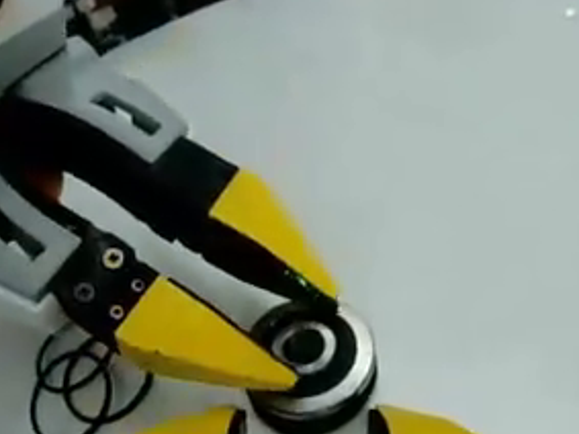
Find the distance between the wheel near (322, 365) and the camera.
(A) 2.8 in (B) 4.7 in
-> (B) 4.7 in
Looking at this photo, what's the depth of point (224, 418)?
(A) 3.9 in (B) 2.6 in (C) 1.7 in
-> (A) 3.9 in
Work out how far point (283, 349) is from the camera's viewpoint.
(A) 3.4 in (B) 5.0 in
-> (B) 5.0 in
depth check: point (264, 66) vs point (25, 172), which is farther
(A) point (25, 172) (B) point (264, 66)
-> (B) point (264, 66)
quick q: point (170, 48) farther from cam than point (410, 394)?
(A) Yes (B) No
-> (A) Yes
